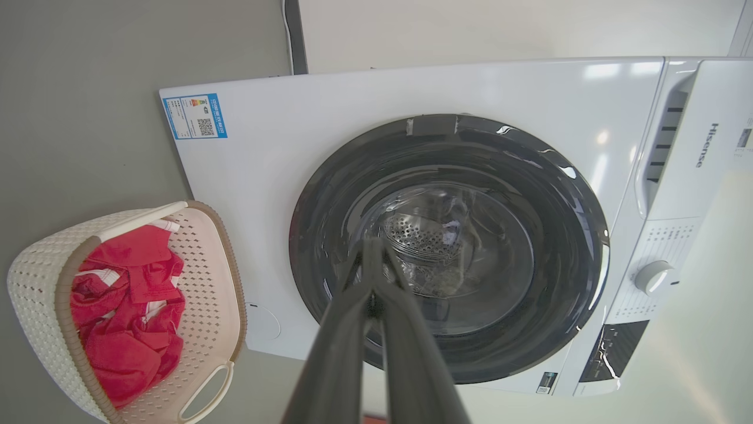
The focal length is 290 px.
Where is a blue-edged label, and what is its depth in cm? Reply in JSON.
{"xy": [195, 112], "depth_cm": 43.4}
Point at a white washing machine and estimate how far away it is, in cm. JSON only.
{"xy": [529, 171], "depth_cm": 38.6}
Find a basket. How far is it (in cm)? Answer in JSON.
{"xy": [207, 255], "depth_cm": 45.1}
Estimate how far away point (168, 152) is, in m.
0.477
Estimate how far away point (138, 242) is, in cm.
38.5
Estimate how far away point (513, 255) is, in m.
0.457
